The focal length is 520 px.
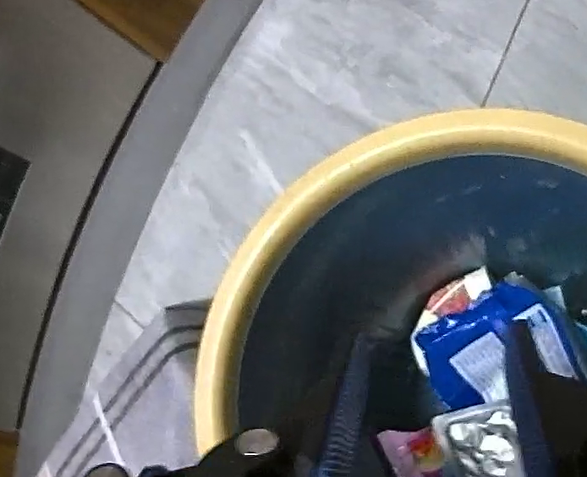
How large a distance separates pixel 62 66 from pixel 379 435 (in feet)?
1.84

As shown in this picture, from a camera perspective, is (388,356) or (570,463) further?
(388,356)

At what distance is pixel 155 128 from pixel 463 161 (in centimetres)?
59.3

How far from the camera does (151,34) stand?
67.3 cm

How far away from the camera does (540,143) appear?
0.20m

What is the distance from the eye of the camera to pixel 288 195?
0.26m

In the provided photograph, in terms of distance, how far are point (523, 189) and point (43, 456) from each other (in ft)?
2.73

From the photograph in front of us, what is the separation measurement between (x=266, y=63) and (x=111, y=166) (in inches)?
10.50

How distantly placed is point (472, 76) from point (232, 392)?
0.44 m

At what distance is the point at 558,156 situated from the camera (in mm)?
202

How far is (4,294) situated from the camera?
637mm

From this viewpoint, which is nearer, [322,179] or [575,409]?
[575,409]

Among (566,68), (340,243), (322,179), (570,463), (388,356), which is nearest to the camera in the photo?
(570,463)

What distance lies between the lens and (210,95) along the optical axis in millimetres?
781

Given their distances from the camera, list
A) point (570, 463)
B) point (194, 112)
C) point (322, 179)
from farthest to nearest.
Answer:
point (194, 112) → point (322, 179) → point (570, 463)

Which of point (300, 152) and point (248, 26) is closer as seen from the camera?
point (300, 152)

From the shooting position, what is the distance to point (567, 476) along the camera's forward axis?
0.07 meters

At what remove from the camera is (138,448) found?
33.8 centimetres

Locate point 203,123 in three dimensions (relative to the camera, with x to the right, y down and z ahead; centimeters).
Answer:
(-14.1, -16.8, 76.9)

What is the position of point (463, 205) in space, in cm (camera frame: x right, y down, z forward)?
(9.1, -1.8, 26.7)

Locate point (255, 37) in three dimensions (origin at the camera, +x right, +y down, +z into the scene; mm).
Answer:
(-71, -305, 765)

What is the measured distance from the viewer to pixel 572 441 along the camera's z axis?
7.2cm

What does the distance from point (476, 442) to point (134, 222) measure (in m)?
0.60
